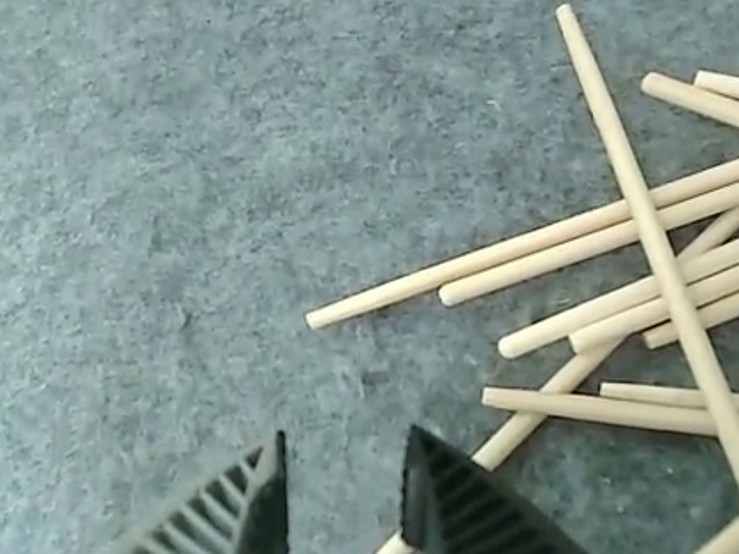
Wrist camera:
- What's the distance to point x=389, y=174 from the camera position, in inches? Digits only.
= 9.3
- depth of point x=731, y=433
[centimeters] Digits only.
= 16.8
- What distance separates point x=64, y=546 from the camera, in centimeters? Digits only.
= 20.7
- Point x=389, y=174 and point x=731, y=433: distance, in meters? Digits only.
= 0.117
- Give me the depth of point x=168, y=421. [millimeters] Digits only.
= 216
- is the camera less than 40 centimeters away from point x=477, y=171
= yes
